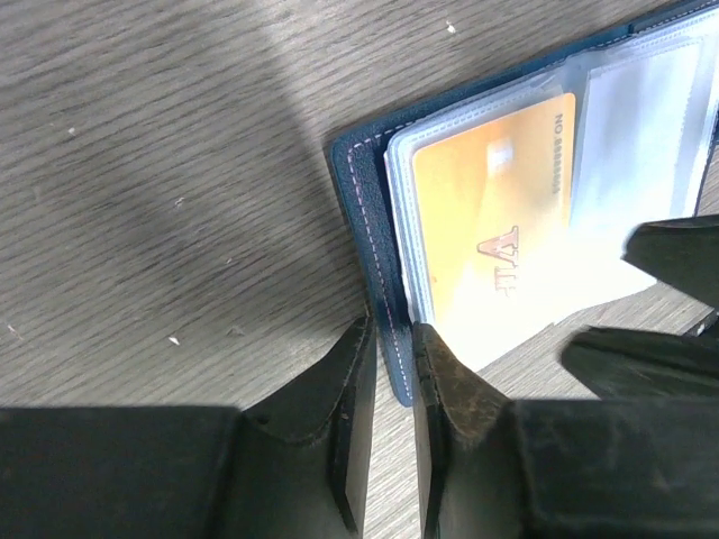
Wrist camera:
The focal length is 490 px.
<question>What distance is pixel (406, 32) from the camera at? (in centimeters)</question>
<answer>11.5</answer>
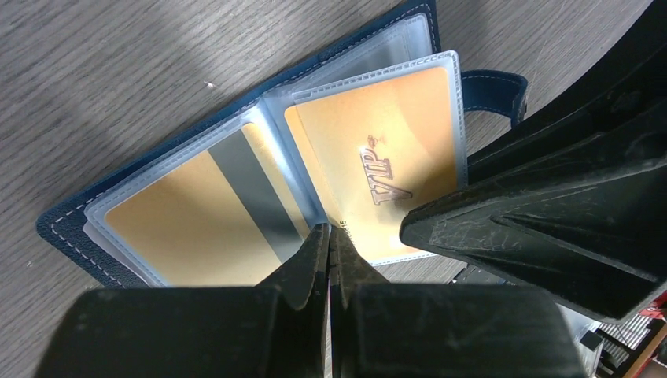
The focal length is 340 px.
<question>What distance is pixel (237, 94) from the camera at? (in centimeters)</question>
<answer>11.6</answer>
